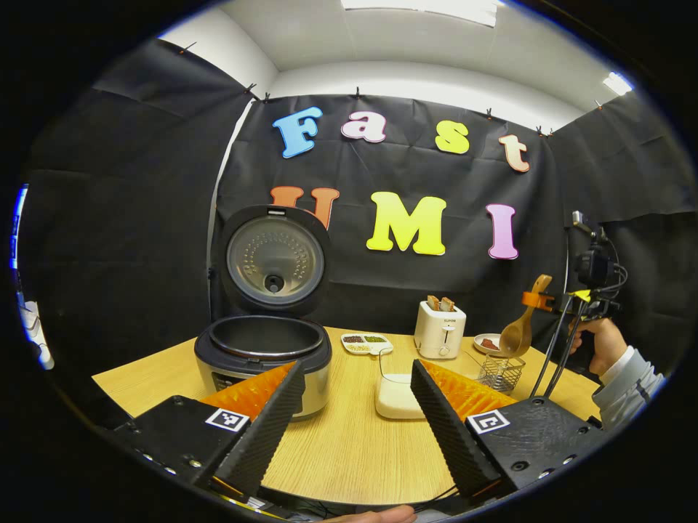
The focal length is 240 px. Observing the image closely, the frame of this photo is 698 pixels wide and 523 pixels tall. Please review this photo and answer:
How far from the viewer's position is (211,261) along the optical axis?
975 mm

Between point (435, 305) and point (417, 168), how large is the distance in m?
0.681

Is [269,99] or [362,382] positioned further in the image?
[269,99]

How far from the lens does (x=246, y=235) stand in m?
0.415

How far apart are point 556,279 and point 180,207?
5.753ft

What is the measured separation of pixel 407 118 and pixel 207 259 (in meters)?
1.242

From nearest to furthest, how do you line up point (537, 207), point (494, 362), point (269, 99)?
point (494, 362), point (537, 207), point (269, 99)

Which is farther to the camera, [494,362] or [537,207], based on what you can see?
[537,207]

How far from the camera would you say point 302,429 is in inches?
10.93

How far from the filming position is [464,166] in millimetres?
896

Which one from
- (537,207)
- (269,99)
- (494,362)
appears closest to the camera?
(494,362)

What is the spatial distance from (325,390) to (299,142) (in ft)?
3.682

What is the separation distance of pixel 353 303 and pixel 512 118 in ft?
4.891

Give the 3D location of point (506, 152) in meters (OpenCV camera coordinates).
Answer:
(0.769, -0.627, 0.840)

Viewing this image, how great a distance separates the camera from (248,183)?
3.194 feet

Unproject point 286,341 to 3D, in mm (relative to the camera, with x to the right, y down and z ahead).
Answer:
(-129, 182, 430)

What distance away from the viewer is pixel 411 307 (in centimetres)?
91.2

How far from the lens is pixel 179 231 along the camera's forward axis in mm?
788

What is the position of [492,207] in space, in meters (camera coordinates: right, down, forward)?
(0.629, -0.277, 0.859)

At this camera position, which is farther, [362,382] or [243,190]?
[243,190]

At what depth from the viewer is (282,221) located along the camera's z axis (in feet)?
1.352

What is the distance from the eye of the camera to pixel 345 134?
0.950 metres

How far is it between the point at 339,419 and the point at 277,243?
1.289 ft
